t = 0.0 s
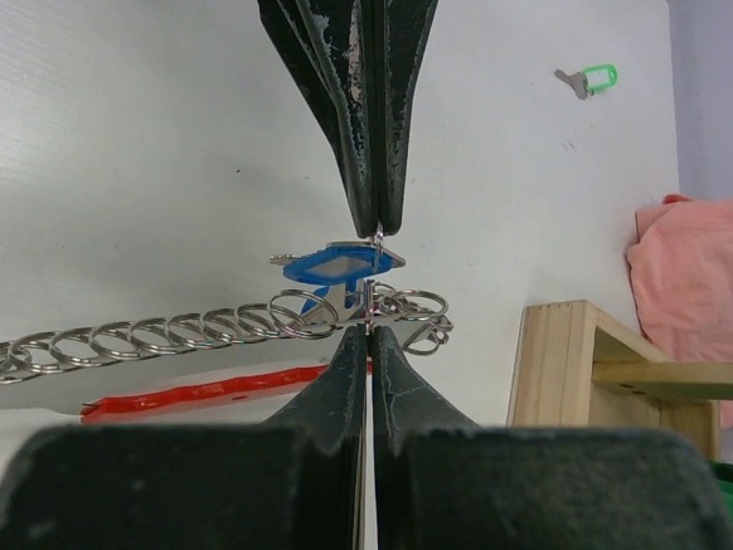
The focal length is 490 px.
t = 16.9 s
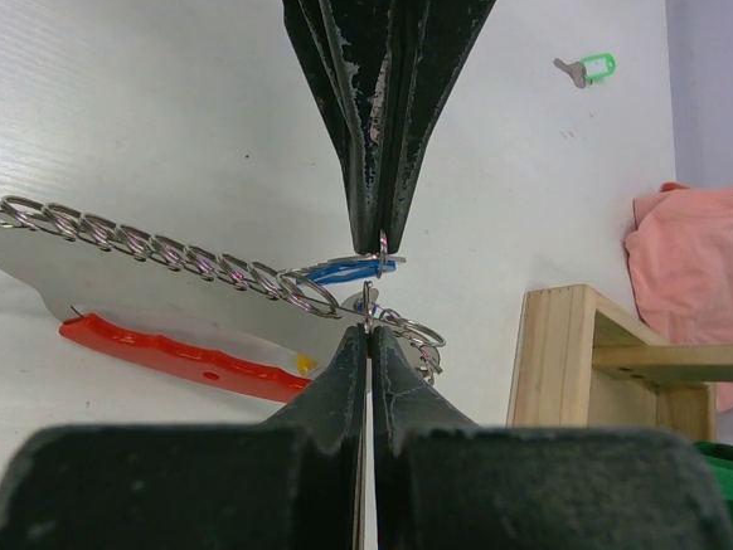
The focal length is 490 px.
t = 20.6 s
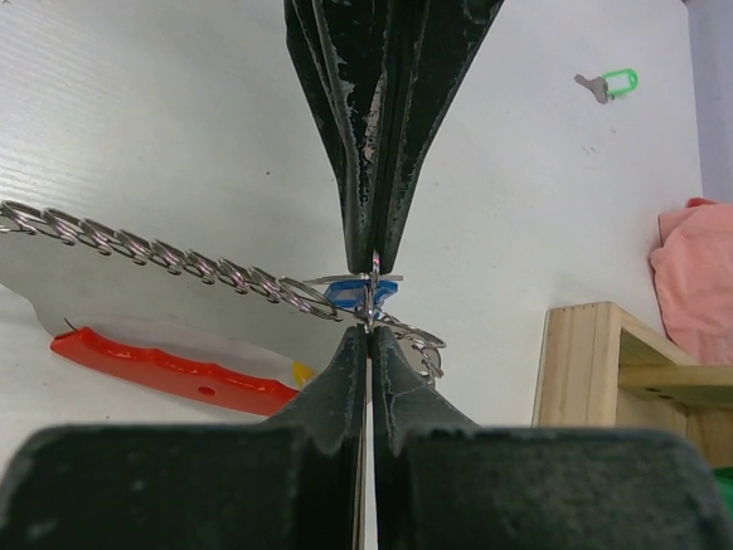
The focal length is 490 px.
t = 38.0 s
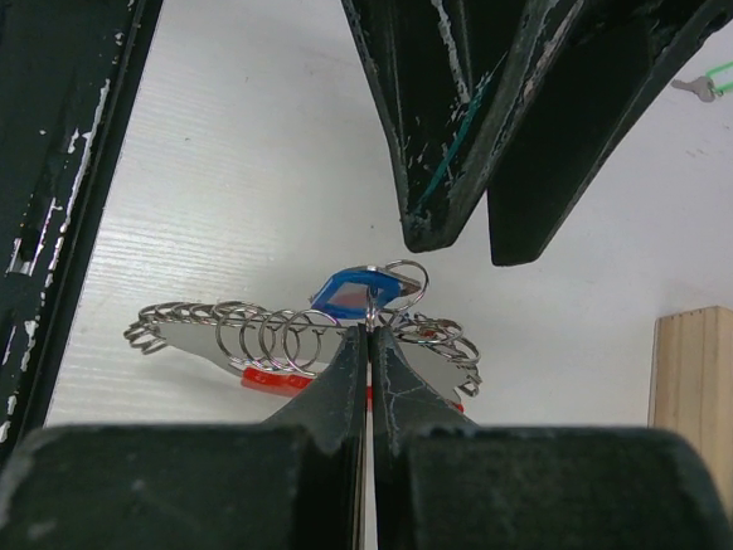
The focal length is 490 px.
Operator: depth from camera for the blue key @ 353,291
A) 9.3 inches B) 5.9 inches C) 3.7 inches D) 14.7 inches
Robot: B
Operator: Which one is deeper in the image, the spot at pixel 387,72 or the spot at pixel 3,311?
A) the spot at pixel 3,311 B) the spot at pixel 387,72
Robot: A
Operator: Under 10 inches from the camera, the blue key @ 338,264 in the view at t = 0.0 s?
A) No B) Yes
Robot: B
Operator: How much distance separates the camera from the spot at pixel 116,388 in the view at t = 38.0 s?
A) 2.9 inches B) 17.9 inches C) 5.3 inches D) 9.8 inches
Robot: D
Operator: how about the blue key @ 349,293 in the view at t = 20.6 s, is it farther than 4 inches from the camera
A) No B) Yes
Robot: B
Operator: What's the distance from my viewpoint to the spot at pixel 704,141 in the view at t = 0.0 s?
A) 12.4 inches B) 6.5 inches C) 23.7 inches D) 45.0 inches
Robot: C
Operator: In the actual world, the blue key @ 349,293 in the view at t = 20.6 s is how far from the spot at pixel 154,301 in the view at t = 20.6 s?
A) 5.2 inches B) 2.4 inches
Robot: B
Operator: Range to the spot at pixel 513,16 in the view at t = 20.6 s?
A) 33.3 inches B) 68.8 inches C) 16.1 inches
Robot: C
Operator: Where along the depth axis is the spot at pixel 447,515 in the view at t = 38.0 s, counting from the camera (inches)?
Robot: 1.2 inches.
